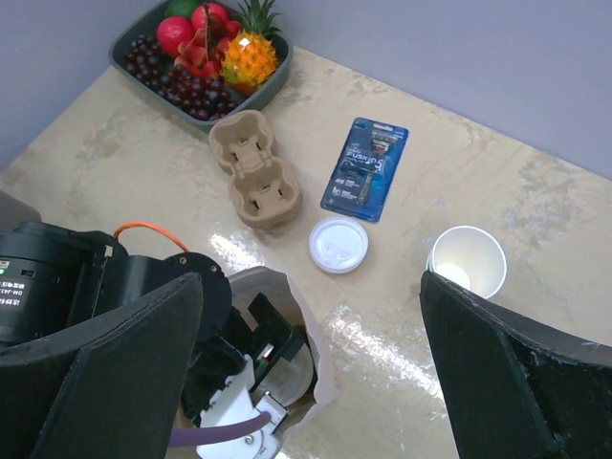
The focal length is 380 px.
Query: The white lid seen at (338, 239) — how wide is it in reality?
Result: 92 mm
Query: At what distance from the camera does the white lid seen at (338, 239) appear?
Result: 603 mm
